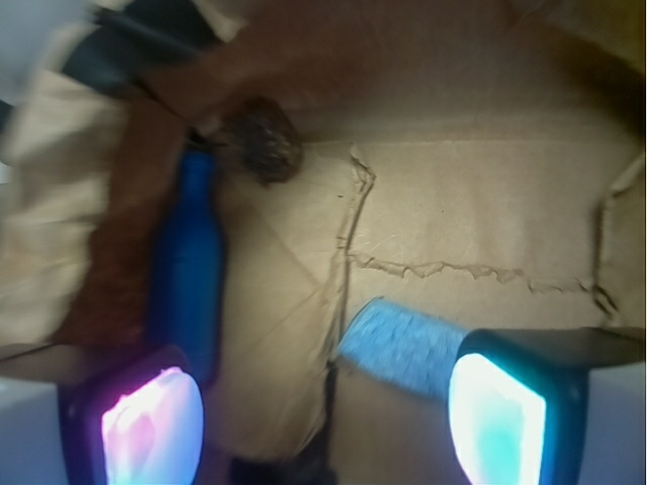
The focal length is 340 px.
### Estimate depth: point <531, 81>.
approximately 14.2cm

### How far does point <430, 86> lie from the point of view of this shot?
approximately 15.4cm

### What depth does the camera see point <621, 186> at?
approximately 13.4cm

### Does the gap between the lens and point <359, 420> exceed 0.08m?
yes

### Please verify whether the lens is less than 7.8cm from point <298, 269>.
no

